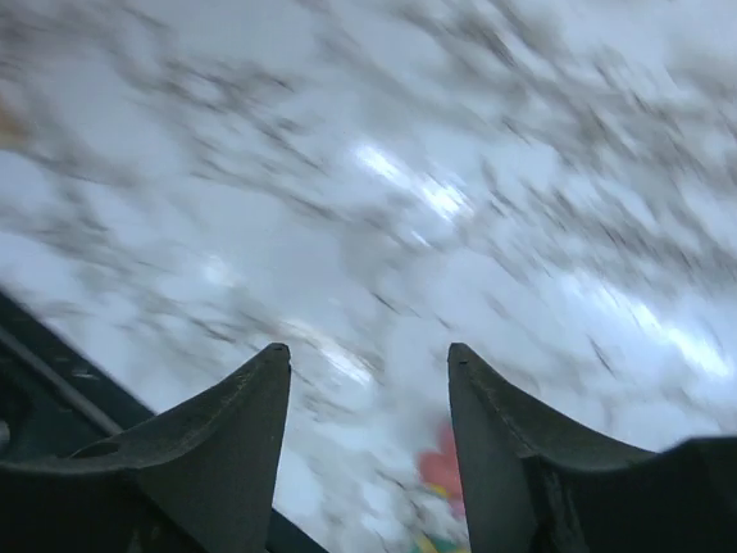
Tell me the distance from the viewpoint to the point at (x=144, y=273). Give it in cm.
about 33.5 cm
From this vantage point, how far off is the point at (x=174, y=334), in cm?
about 33.0 cm
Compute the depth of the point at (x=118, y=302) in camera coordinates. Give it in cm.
about 33.9 cm
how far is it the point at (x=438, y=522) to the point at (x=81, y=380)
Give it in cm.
about 25.5 cm
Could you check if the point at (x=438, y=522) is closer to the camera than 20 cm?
no
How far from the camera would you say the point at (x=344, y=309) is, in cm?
about 30.6 cm
